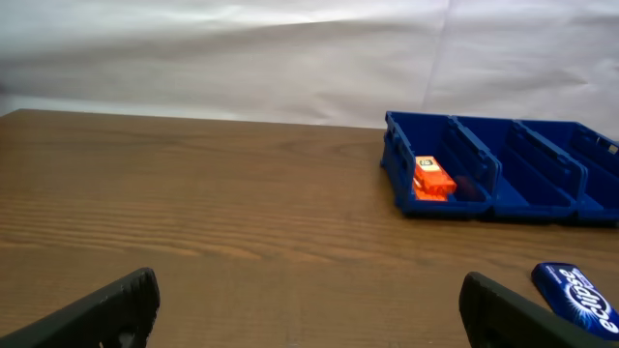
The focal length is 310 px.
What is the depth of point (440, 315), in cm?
27.7
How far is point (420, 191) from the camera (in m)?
0.387
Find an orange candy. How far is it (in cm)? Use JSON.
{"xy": [432, 179], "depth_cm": 38.6}
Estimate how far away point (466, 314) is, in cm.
8.9
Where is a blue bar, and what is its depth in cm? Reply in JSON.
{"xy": [577, 297], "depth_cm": 27.0}
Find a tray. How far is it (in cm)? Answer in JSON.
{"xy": [523, 209], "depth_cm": 36.8}
